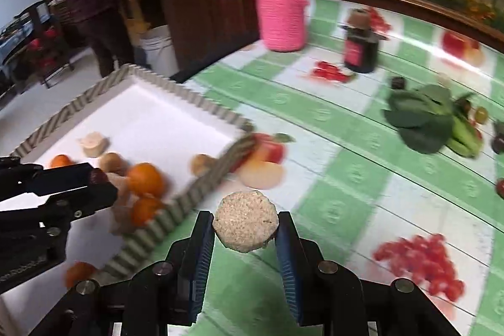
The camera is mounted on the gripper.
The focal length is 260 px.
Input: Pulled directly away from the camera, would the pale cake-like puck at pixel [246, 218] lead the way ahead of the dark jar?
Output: no
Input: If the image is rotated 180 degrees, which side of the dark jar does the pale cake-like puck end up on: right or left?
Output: right
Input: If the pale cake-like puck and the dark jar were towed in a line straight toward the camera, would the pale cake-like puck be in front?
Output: yes
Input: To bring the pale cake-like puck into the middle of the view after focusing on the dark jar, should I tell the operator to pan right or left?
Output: left
